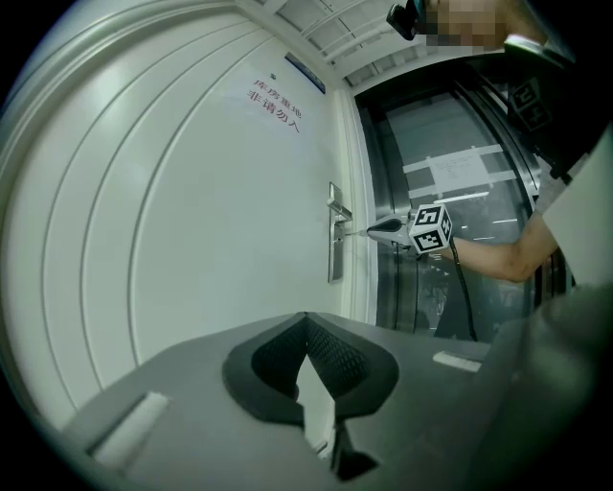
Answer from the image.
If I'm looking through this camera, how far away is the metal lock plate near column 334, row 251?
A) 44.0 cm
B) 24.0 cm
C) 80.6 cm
A
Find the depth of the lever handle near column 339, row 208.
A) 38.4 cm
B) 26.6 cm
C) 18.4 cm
A
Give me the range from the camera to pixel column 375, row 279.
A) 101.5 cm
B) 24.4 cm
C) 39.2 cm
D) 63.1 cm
D
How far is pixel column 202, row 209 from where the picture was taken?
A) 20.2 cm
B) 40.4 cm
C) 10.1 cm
A
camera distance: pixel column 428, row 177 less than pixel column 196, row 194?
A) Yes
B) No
B
